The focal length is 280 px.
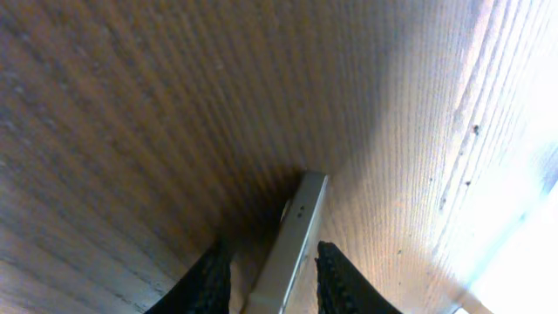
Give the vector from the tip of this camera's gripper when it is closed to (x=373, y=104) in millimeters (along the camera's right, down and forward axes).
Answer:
(36, -54, 11)

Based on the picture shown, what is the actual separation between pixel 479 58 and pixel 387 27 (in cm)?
7.3

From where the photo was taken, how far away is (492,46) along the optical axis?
135mm

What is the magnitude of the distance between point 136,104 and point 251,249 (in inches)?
2.72

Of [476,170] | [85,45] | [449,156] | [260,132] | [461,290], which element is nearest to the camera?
[85,45]

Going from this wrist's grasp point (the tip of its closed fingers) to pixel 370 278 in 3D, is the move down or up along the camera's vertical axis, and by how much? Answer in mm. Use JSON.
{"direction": "down", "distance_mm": 53}

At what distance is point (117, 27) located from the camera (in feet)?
0.173

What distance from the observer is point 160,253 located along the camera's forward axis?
0.085m

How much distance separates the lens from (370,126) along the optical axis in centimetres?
11.1

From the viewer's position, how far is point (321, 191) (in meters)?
0.099

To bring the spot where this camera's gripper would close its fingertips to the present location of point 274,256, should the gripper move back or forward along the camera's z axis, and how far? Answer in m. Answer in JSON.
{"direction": "back", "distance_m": 0.017}

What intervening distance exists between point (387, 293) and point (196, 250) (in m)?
0.216

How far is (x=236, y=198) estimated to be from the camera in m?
0.091

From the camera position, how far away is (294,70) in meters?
0.079

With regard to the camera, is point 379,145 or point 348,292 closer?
point 348,292

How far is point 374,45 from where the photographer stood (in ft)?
0.301

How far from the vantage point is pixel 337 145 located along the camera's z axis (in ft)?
0.348

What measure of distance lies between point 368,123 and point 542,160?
0.366m

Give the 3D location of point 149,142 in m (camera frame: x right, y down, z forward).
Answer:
(-0.031, -0.003, 0.067)

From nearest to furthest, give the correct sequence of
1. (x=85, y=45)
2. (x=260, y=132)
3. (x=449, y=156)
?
(x=85, y=45), (x=260, y=132), (x=449, y=156)

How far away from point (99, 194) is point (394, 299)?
28.7 centimetres

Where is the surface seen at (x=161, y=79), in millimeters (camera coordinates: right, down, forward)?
(-26, -17, 61)

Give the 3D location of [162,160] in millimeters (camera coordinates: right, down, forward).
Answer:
(-30, 1, 70)

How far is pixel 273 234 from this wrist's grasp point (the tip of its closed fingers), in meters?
0.016

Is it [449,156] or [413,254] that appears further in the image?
[413,254]

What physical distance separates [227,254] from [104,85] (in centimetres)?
6.3

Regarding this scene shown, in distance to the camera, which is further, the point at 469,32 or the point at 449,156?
the point at 449,156
